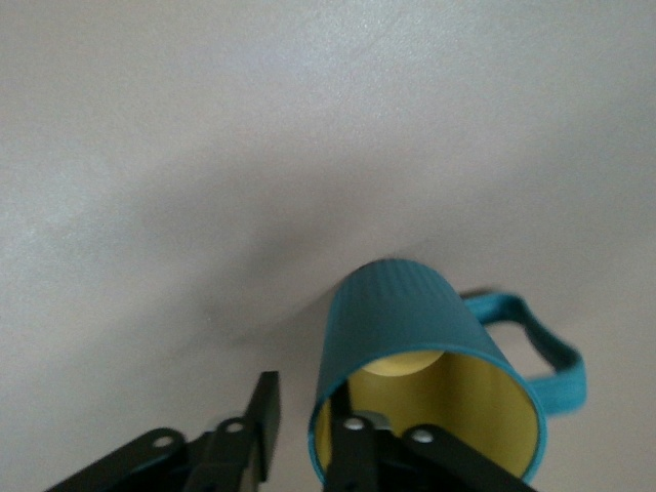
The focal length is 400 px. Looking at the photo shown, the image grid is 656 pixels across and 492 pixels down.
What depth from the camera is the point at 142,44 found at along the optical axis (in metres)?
0.182

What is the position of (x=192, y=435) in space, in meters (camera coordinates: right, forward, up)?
(-0.090, 0.255, -0.122)

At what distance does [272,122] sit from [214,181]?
42 mm

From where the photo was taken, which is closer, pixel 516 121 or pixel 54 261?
pixel 516 121

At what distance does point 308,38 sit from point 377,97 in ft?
0.138

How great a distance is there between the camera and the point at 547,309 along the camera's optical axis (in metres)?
0.229

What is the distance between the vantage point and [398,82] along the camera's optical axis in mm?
188

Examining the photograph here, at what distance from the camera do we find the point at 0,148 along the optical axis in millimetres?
196

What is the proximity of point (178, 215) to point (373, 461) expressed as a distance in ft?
0.525

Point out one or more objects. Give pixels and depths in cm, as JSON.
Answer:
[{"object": "teal ribbed cup", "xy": [410, 338], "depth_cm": 14.3}]

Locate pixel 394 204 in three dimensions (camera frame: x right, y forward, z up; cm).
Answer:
(3.3, 20.8, 2.3)

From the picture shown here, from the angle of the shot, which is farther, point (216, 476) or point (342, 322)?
point (342, 322)

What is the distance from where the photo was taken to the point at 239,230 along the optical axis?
211mm

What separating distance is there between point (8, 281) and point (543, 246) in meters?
0.297

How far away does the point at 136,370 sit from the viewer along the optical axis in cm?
23.8

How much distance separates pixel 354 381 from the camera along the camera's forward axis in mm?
228

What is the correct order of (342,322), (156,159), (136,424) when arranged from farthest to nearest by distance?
(136,424), (156,159), (342,322)

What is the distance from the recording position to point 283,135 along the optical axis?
19.6 cm
